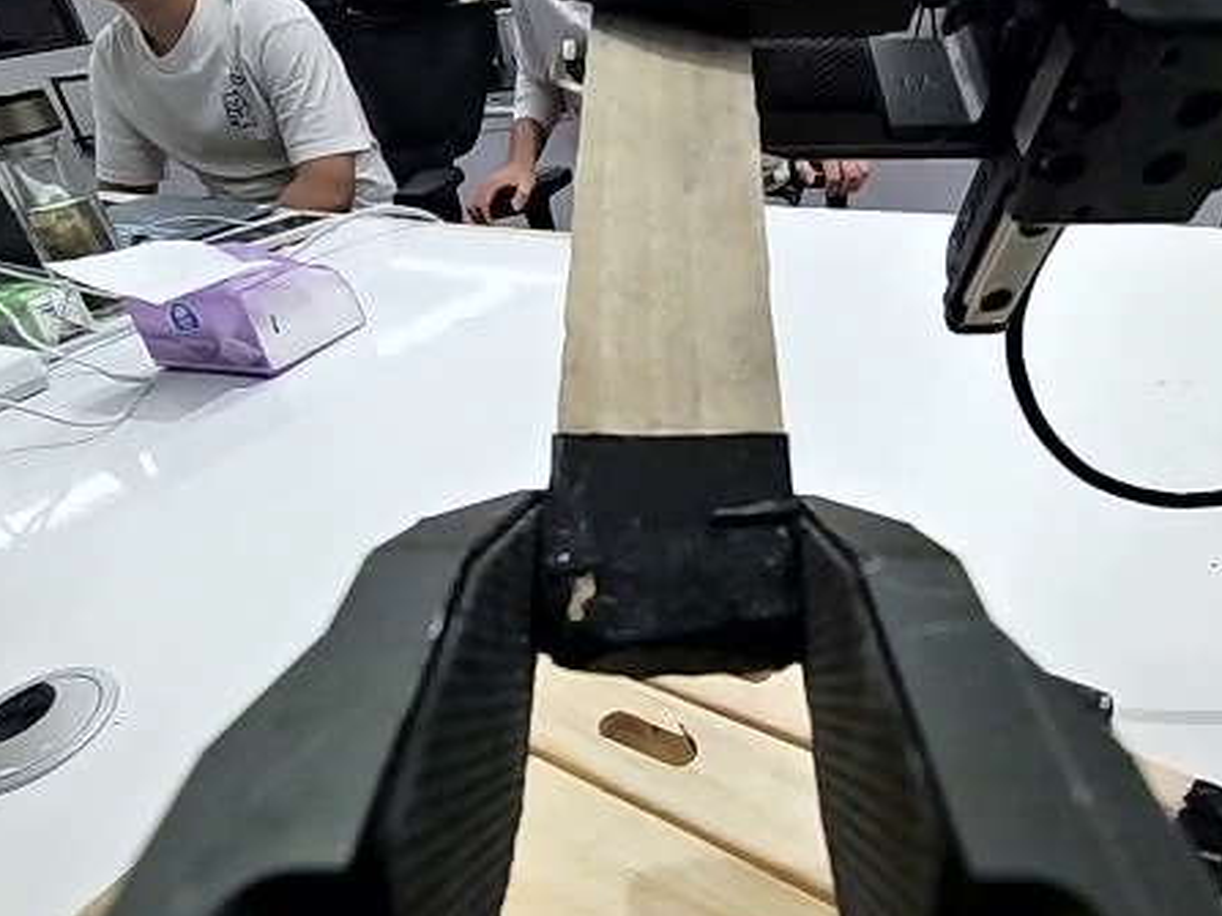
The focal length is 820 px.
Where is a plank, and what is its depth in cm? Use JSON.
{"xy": [668, 359], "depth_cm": 10.8}
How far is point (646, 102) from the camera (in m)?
0.133
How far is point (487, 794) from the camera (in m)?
0.072
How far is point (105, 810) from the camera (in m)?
0.261
